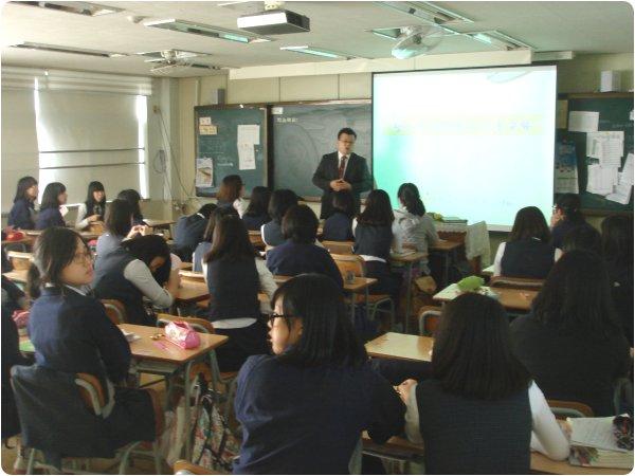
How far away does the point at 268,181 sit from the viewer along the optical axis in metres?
9.31

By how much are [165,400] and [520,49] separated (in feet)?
16.7

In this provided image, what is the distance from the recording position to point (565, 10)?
16.0ft

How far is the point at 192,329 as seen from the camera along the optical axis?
336 centimetres

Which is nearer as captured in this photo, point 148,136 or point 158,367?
point 158,367

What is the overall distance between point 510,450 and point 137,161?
28.8ft

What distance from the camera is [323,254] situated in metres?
4.58

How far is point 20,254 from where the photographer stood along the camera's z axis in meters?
5.69

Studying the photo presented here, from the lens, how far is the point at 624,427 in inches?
87.8

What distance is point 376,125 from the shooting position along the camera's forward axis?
326 inches

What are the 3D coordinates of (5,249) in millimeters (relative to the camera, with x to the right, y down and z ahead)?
(-2869, 102, 6539)

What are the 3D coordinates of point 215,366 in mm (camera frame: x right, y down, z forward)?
(-514, 647, 3572)

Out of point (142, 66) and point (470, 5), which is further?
point (142, 66)

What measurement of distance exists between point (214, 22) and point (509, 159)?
365cm

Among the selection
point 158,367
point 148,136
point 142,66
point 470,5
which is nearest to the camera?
point 158,367

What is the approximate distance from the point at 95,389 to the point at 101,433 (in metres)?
0.18

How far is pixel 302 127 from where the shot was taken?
8977 millimetres

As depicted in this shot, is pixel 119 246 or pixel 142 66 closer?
pixel 119 246

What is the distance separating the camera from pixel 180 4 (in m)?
4.70

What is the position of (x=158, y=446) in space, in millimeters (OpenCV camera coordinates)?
(-695, 912, 3100)

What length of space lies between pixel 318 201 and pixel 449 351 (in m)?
7.14

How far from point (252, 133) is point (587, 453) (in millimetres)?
7629

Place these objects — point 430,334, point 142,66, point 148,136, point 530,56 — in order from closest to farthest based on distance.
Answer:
point 430,334
point 530,56
point 142,66
point 148,136
